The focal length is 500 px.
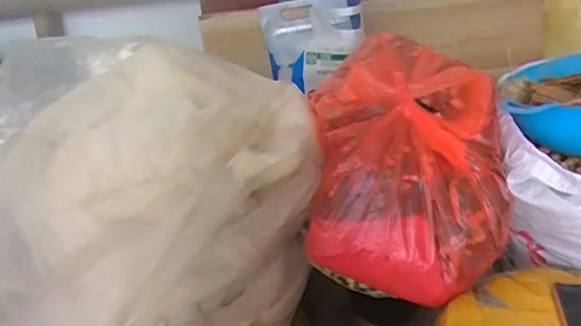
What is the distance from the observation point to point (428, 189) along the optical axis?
685 millimetres

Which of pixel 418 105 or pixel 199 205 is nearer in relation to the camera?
pixel 199 205

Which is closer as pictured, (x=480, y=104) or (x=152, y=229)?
(x=152, y=229)

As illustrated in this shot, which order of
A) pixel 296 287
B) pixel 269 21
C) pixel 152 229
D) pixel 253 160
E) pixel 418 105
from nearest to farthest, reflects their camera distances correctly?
1. pixel 152 229
2. pixel 253 160
3. pixel 418 105
4. pixel 296 287
5. pixel 269 21

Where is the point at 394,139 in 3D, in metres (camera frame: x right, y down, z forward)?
(0.142, -0.033, 0.685)

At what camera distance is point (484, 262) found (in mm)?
666

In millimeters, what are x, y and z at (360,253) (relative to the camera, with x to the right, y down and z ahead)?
(92, 119, 661)

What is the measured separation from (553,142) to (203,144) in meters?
0.49

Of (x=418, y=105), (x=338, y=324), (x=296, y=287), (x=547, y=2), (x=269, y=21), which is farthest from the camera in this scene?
(x=547, y=2)

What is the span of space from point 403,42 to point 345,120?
0.21 meters

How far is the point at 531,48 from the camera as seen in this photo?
1.18 meters

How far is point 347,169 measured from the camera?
669 millimetres

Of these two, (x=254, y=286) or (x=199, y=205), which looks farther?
(x=254, y=286)

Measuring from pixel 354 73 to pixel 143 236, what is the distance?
397mm

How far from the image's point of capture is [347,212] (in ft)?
2.21

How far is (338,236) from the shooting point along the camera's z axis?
2.212ft

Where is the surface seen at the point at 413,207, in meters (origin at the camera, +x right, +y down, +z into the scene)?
(0.166, 0.061, 0.681)

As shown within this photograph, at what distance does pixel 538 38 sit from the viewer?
119.7cm

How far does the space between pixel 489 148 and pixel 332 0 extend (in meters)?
0.53

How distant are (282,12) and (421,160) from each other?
535 mm

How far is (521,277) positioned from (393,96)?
307 mm

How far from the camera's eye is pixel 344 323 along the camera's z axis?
0.96 meters

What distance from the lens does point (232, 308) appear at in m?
0.74
